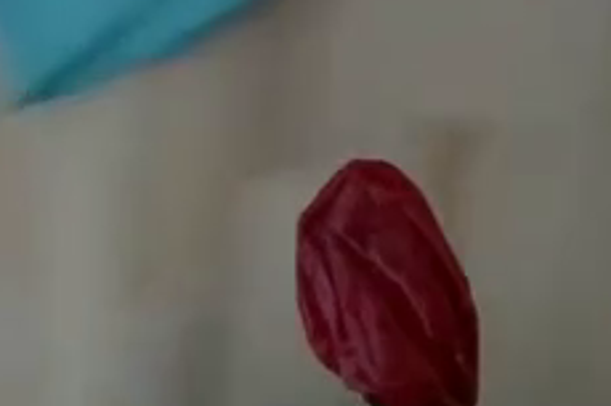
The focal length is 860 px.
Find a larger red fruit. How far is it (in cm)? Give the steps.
Position in the image: (381, 279)
Endpoints: (309, 343), (457, 265)
Apparent size = sqrt((457 - 309)^2 + (343 - 265)^2) = 167 px
True size ≈ 2.1 cm
Distance = focal length * true size / apparent size = 860 * 2.1 / 167 = 10.8 cm
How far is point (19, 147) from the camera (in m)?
0.285
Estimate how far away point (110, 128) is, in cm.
26.9
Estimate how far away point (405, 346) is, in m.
0.107
